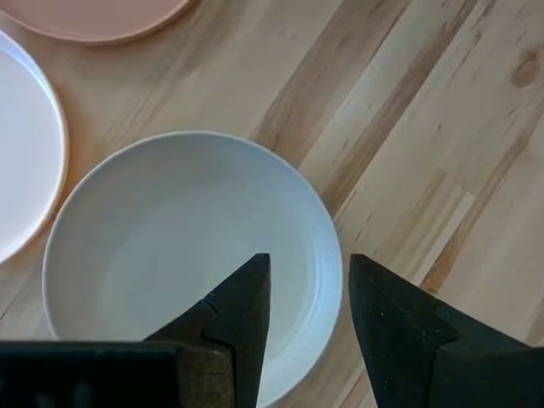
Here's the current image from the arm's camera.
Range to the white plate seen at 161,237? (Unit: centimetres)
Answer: Roughly 27.5 centimetres.
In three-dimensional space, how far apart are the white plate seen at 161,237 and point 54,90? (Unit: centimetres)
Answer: Roughly 13.2 centimetres.
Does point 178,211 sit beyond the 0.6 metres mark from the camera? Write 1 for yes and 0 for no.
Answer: 0
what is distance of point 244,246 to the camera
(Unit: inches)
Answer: Roughly 11.0 inches.
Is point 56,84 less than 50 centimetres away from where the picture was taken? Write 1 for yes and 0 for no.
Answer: 1
